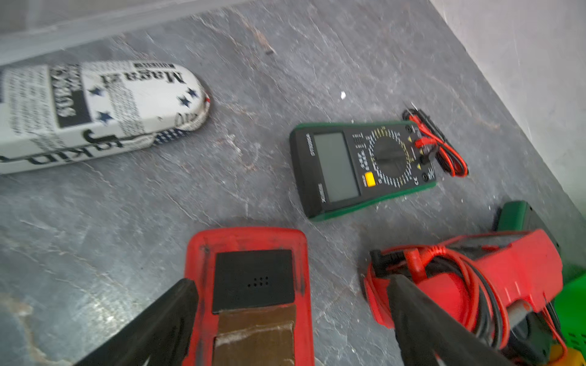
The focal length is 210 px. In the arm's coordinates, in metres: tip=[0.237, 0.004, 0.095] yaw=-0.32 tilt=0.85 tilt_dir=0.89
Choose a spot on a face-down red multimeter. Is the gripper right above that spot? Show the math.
Face-down red multimeter: pixel (250, 240)
Going straight down, the gripper lands at: (266, 276)
Gap right in the image ≈ -0.012 m
Gap up in the image ≈ 0.022 m
Image right, in the arm's axes = (cos(yaw), sin(yaw)) = (cos(-0.32), sin(-0.32)) = (0.949, -0.315)
Image up, in the arm's axes = (-sin(yaw), cos(yaw)) = (0.315, 0.949)
Move = gap right × image right + gap up × image up = -0.012 × (0.949, -0.315) + 0.022 × (0.315, 0.949) = (-0.004, 0.025) m
Goal = tip + move = (0.237, 0.004) + (-0.004, 0.025) = (0.233, 0.029) m
Length of the move = √((-0.004)² + 0.025²) = 0.025 m
Lined up (within 0.02 m)? 0.025 ≥ 0.02, so no
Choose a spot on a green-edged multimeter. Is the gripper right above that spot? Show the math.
Green-edged multimeter: pixel (364, 167)
Going straight down, the gripper lands at: (266, 276)
Gap right in the image ≈ 0.099 m
Gap up in the image ≈ 0.089 m
Image right, in the arm's axes = (cos(yaw), sin(yaw)) = (cos(-0.32), sin(-0.32)) = (0.949, -0.315)
Image up, in the arm's axes = (-sin(yaw), cos(yaw)) = (0.315, 0.949)
Move = gap right × image right + gap up × image up = 0.099 × (0.949, -0.315) + 0.089 × (0.315, 0.949) = (0.122, 0.053) m
Goal = tip + move = (0.237, 0.004) + (0.122, 0.053) = (0.359, 0.057) m
Length of the move = √(0.122² + 0.053²) = 0.133 m
Lined up (within 0.02 m)? 0.133 ≥ 0.02, so no
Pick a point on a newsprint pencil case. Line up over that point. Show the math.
Newsprint pencil case: pixel (95, 104)
Going straight down, the gripper lands at: (266, 276)
Gap right in the image ≈ -0.116 m
Gap up in the image ≈ 0.099 m
Image right, in the arm's axes = (cos(yaw), sin(yaw)) = (cos(-0.32), sin(-0.32)) = (0.949, -0.315)
Image up, in the arm's axes = (-sin(yaw), cos(yaw)) = (0.315, 0.949)
Move = gap right × image right + gap up × image up = -0.116 × (0.949, -0.315) + 0.099 × (0.315, 0.949) = (-0.079, 0.130) m
Goal = tip + move = (0.237, 0.004) + (-0.079, 0.130) = (0.158, 0.134) m
Length of the move = √((-0.079)² + 0.130²) = 0.152 m
Already lined up (within 0.02 m)? 0.152 ≥ 0.02, so no
